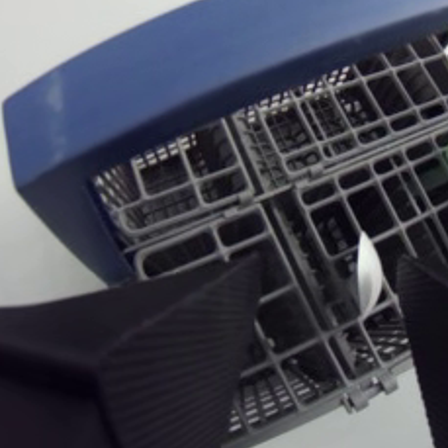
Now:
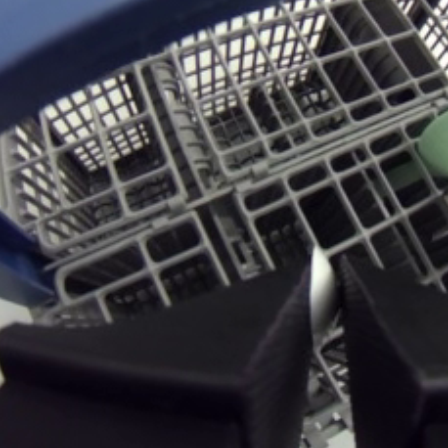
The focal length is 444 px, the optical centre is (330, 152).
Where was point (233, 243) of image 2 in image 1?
[288, 232]
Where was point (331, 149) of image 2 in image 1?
[374, 155]
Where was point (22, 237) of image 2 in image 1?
[107, 222]
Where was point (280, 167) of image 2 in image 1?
[332, 168]
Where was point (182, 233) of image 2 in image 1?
[246, 223]
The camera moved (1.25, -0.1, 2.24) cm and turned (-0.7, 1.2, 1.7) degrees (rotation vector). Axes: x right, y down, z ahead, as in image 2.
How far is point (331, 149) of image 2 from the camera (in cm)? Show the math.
In image 1: (374, 155)
Lens distortion: small
Corrected for the turn = (374, 155) rotated by (0.7, -1.2, -1.7) degrees = (365, 148)
Parallax in x = 365 - 331 = 34 px
Pixels from centre = 365 - 330 = 35 px
Depth = (focal length * move right - pixels from centre * move ahead) / parallax = (444 * 1.25 - 35 * 2.24) / 34 = (555 - 78.4) / 34 = 476.6 / 34 = 14.0 cm
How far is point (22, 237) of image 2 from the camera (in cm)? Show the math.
In image 1: (107, 222)
Lens distortion: too large to triangulate
Depth ~ 9.2 cm
